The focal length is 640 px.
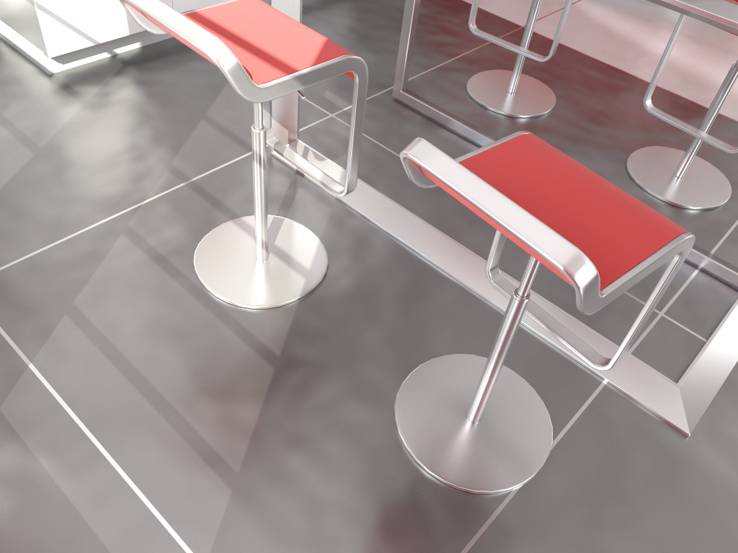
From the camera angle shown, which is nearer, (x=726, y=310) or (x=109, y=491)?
(x=109, y=491)

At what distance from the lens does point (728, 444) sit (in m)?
1.72

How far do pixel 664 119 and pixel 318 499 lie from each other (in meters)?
1.85

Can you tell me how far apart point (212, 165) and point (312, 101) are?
624 mm

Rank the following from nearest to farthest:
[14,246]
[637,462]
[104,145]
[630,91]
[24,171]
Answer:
[637,462] → [14,246] → [24,171] → [104,145] → [630,91]

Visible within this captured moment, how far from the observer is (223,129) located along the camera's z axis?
2.54 meters

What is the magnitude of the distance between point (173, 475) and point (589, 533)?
991 millimetres

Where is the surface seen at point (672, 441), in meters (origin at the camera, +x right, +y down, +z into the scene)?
(0.81, 0.44, 1.71)

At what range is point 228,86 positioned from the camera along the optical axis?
2776mm

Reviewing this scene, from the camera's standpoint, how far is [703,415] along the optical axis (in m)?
1.78

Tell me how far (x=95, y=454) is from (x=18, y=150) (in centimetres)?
133

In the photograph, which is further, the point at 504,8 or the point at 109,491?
the point at 504,8

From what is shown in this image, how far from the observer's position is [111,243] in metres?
2.03

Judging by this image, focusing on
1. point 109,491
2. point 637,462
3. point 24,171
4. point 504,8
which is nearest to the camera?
point 109,491

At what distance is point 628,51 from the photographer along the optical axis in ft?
11.3

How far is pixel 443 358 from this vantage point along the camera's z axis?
1.82 m

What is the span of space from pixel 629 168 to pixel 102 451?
7.19 feet

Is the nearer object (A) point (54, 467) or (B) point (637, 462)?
(A) point (54, 467)

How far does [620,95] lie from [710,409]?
1.80 meters

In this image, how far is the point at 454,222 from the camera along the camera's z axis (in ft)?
7.45

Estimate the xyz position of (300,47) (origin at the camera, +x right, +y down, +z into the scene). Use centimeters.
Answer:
(-16, -54, 150)

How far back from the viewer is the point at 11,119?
2441mm

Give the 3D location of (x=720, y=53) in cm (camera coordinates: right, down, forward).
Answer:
(195, -124, 355)
